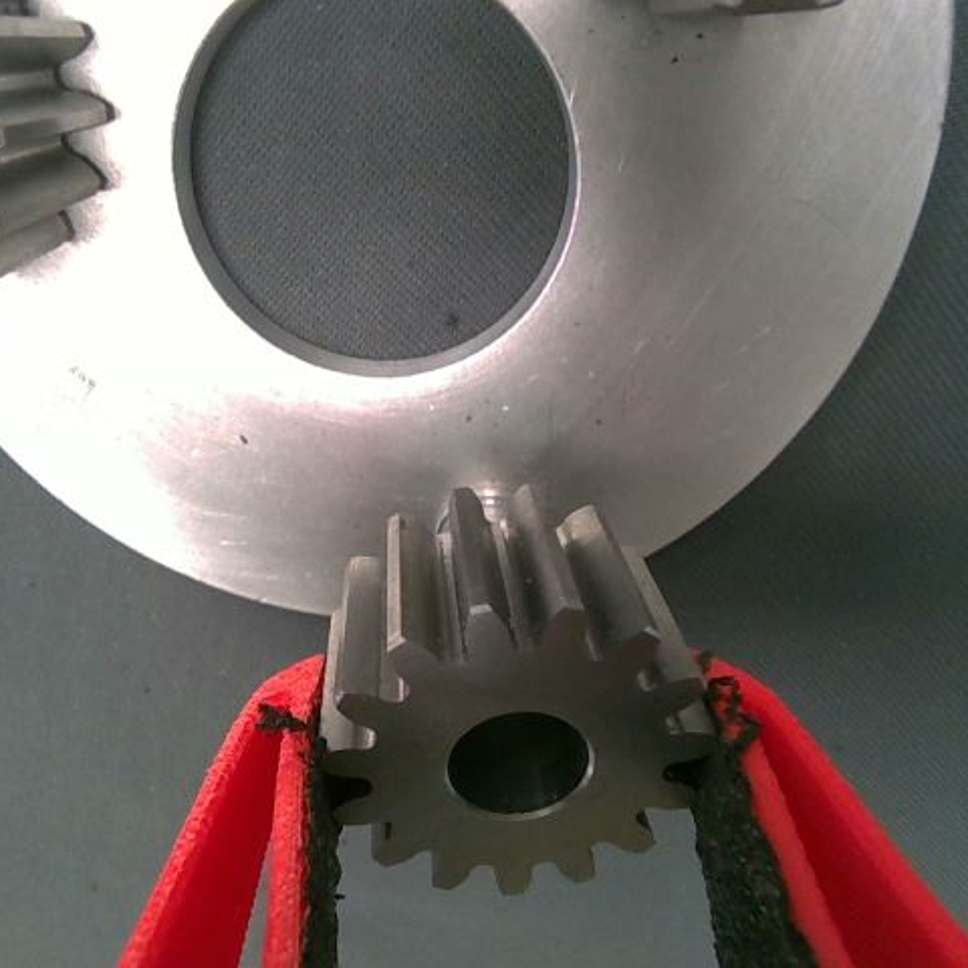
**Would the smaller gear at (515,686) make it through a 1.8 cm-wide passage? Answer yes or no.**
no

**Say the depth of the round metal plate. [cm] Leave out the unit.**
9.5

